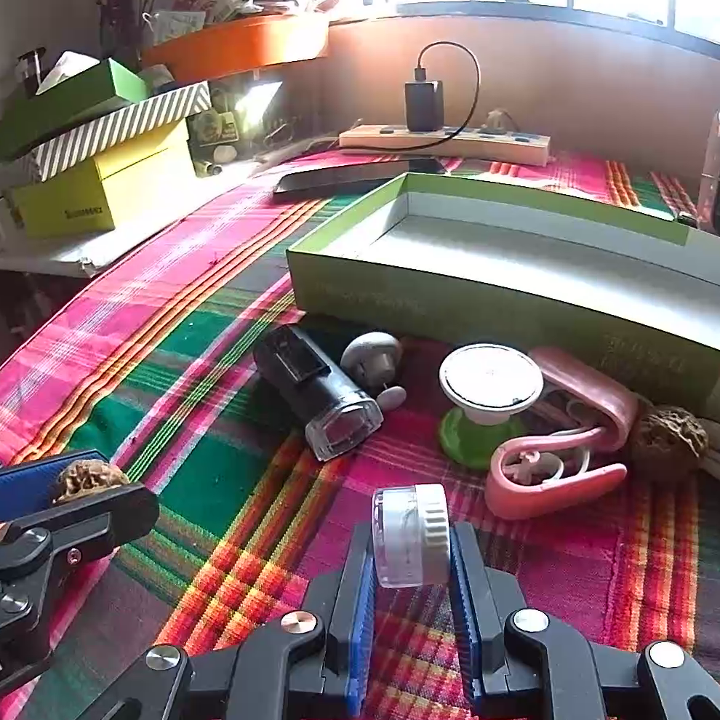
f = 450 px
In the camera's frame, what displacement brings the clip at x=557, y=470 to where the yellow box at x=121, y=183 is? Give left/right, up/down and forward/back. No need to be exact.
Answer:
left 36 centimeters / up 28 centimeters / forward 22 centimeters
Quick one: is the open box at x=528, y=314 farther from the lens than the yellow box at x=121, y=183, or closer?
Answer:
closer
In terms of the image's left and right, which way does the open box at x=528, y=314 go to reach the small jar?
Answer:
left
